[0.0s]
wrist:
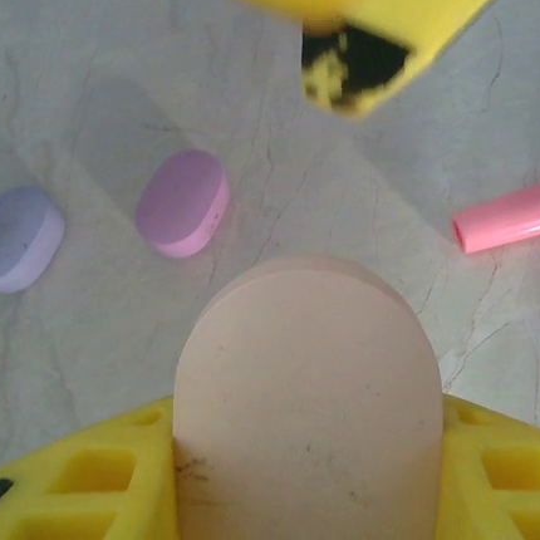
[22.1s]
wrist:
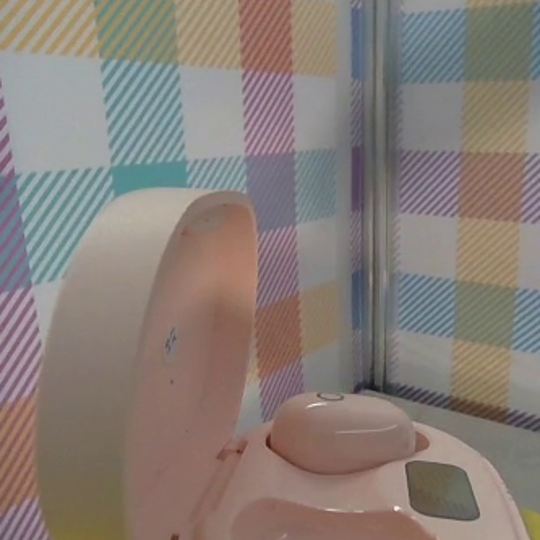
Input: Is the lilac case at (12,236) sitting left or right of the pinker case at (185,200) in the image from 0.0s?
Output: left
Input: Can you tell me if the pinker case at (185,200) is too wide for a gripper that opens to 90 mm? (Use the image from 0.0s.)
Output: No.
